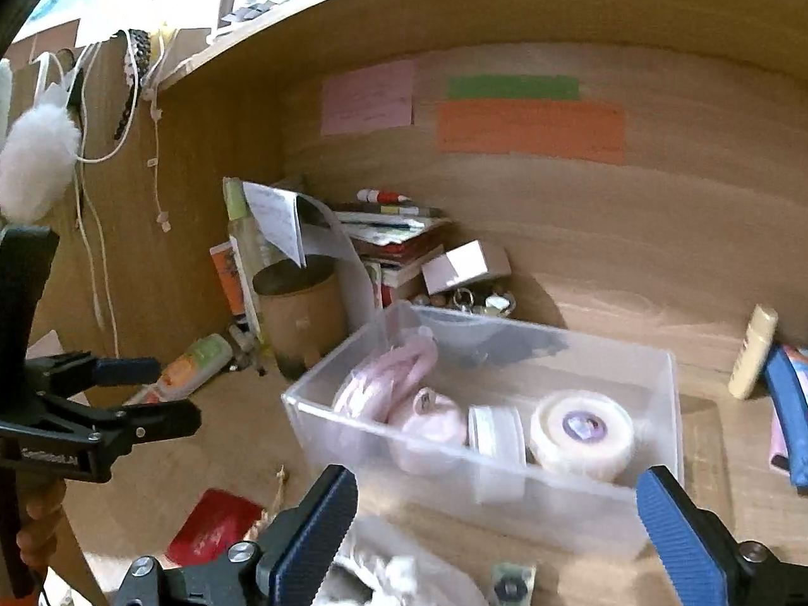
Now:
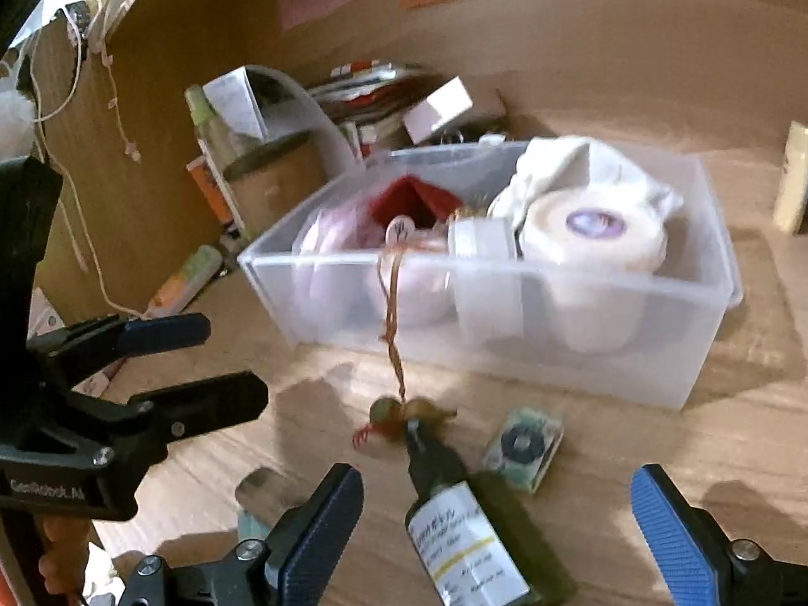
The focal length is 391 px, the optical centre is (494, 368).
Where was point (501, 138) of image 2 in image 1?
[506, 302]
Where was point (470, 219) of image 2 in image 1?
[488, 406]
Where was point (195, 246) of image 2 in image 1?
[207, 332]
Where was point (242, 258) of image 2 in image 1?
[286, 398]
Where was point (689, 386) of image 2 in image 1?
[638, 549]
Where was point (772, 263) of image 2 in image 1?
[720, 435]
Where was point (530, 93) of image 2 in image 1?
[535, 258]
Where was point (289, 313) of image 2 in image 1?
[318, 448]
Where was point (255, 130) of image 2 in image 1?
[292, 254]
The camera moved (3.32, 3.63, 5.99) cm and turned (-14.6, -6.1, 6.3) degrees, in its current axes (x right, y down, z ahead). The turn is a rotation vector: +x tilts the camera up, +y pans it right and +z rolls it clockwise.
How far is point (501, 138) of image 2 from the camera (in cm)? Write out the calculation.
Same point in image 1: (506, 302)
Lens distortion: too large to triangulate
Depth ≈ 30.3 cm
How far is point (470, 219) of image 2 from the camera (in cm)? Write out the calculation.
Same point in image 1: (488, 406)
Lens distortion: too large to triangulate
Depth ≈ 18.2 cm
